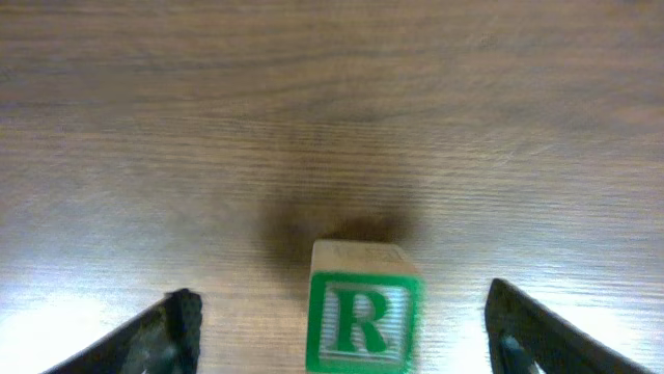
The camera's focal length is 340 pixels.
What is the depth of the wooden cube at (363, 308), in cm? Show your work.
Real span ≈ 2.9 cm
Edges: (309, 305), (418, 311)
Span in pixels = √((418 - 309)² + (311 - 305)²) = 109 px
Depth = focal length · real span / span in pixels = 340 · 2.9 / 109 = 9.0 cm
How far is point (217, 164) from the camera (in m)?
0.116
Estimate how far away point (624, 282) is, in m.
0.123
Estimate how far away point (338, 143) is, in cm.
11.7
